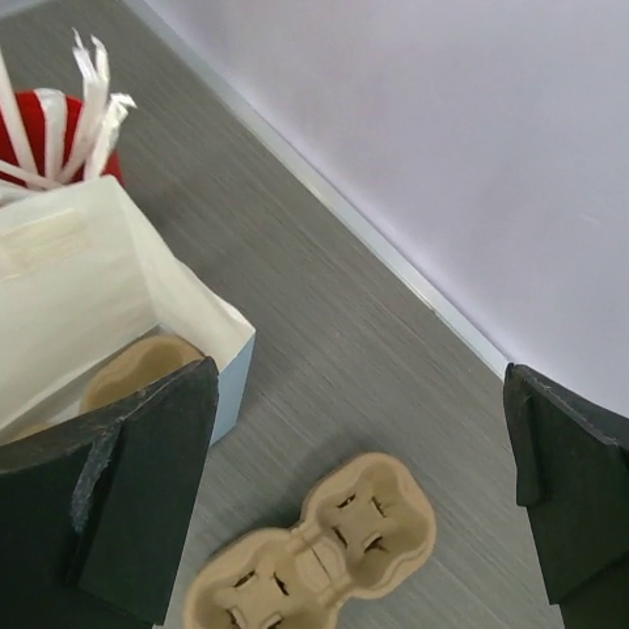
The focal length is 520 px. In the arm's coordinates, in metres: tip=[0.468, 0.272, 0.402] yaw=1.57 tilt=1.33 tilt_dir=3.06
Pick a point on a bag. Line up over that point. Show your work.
Bag: at (79, 278)
Where the gripper would land: (245, 498)
Gap right in the image ≈ -0.131 m
Gap up in the image ≈ 0.110 m
Image right, in the arm's axes = (cos(yaw), sin(yaw)) = (cos(1.57), sin(1.57)) = (0.001, 1.000)
Image up, in the arm's axes = (-sin(yaw), cos(yaw)) = (-1.000, 0.001)
Move = gap right × image right + gap up × image up = -0.131 × (0.001, 1.000) + 0.110 × (-1.000, 0.001) = (-0.110, -0.131) m
Target = tip + move = (0.468, 0.272) + (-0.110, -0.131) = (0.358, 0.141) m
Distance to move = √((-0.110)² + (-0.131)²) = 0.171 m
Lined up already (within 0.02 m)? 0.171 ≥ 0.02, so no
